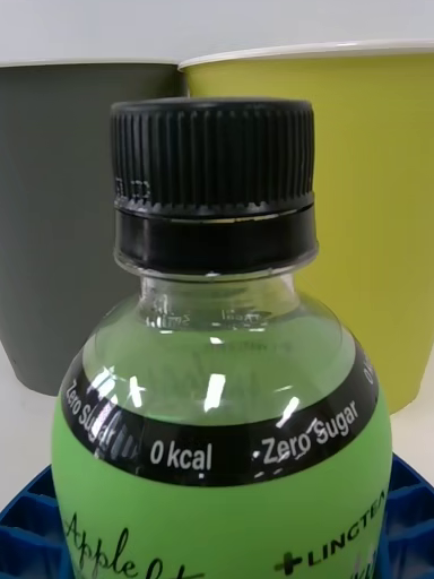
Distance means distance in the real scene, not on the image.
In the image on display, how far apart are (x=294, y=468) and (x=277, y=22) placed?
15.38 inches

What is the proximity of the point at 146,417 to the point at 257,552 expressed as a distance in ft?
0.09

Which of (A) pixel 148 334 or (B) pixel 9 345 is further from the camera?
(B) pixel 9 345

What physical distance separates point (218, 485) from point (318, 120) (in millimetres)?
192

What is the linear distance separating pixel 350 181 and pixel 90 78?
0.15 m

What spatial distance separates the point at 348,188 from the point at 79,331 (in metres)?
0.21

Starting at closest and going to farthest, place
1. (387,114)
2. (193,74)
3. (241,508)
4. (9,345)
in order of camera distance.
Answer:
(241,508) < (387,114) < (193,74) < (9,345)

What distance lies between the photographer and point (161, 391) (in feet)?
0.24

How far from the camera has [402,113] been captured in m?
0.21

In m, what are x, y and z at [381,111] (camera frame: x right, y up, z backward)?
(0.078, 0.085, -0.211)

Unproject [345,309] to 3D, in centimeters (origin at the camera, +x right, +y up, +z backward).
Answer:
(7.7, -1.2, -26.7)

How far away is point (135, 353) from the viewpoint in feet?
0.26

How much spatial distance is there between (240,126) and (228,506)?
58 millimetres

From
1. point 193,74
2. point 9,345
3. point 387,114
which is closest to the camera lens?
point 387,114

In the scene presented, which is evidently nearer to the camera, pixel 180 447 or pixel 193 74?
pixel 180 447

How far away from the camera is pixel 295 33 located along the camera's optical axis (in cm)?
36.8

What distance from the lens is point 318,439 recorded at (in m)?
0.07

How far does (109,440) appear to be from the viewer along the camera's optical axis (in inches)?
2.91

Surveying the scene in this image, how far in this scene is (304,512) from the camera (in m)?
0.07

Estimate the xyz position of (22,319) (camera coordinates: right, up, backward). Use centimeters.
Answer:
(-13.9, -2.1, -31.7)

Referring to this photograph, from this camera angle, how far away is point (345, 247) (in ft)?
0.81

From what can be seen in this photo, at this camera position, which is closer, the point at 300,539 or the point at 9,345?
the point at 300,539

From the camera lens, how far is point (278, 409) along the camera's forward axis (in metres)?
0.07
